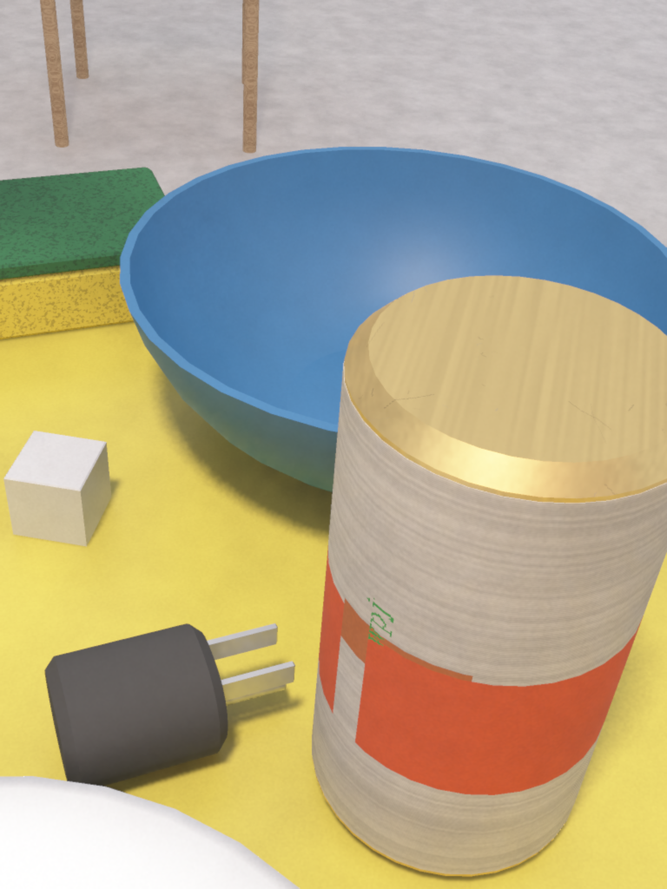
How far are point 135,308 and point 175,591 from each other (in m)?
0.083

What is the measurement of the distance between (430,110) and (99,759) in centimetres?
235.8

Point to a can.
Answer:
(485, 563)

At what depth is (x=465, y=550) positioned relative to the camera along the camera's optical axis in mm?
176

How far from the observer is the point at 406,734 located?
0.693ft

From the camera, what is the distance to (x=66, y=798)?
0.230 metres

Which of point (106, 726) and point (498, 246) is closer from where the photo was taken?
point (106, 726)

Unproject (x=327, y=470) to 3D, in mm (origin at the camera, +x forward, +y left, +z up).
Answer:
(287, 2, -7)

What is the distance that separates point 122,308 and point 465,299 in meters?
0.229

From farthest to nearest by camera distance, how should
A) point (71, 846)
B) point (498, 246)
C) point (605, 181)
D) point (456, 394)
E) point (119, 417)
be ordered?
point (605, 181)
point (498, 246)
point (119, 417)
point (71, 846)
point (456, 394)

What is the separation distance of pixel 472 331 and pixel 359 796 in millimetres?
108

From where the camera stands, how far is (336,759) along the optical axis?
236mm

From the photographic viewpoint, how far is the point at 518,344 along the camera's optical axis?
7.58 inches

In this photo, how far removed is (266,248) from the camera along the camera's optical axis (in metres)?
0.399

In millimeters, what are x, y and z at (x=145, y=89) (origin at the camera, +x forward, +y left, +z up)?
(2413, 428, 808)

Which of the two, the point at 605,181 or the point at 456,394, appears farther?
the point at 605,181

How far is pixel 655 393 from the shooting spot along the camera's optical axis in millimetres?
183

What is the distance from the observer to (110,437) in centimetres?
35.6
